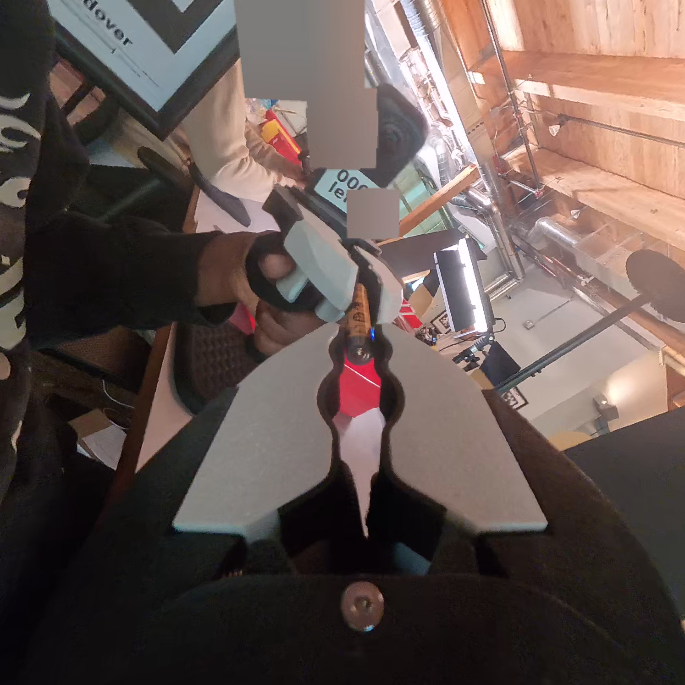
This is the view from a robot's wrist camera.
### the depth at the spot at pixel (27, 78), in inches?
9.5 in.

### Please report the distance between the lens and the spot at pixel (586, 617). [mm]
49 mm.

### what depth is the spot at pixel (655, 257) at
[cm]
156.4 cm.

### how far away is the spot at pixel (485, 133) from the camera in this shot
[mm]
4803 mm.

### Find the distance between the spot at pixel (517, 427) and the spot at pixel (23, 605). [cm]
29.7 cm.

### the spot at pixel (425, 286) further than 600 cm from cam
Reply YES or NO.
NO.

